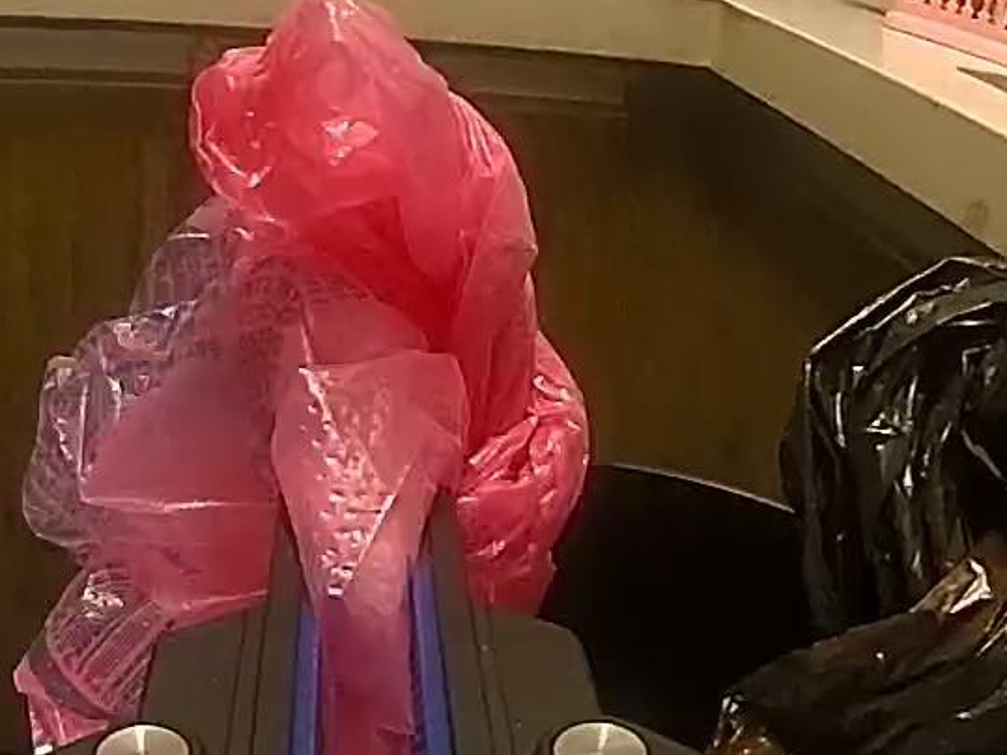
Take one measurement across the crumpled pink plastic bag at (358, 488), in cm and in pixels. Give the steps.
Real size ≈ 6.5 cm
Edge pixels: (75, 347), (548, 583)
Apparent size = √((548 - 75)² + (583 - 347)²) = 529 px
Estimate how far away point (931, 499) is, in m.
0.159
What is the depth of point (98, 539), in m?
0.132
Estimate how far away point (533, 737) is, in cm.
8.1
